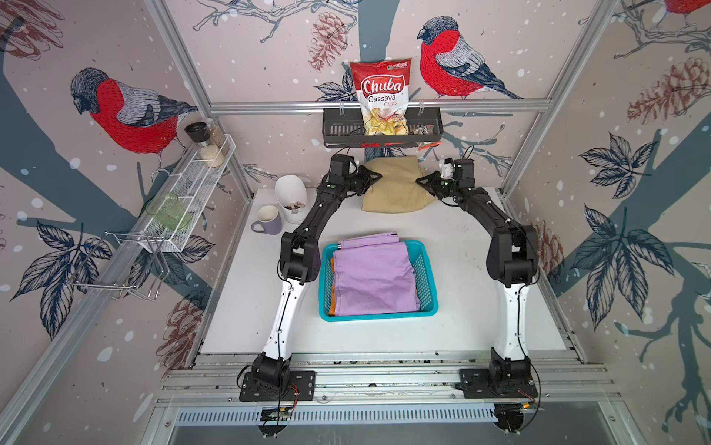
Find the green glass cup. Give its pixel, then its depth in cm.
(168, 207), 70.0 cm
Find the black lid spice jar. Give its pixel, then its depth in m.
(200, 133), 0.798 m
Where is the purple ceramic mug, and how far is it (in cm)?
(268, 216), 106.8 cm
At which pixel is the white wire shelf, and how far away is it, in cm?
(169, 224), 68.3 cm
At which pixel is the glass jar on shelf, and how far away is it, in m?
(213, 155), 0.842 m
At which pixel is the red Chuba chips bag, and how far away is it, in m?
(382, 86), 0.815 m
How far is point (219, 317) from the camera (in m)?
0.90
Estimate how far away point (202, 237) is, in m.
0.95
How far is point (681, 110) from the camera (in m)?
0.58
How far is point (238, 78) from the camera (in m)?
0.90
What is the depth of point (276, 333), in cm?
67.1
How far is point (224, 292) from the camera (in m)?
0.95
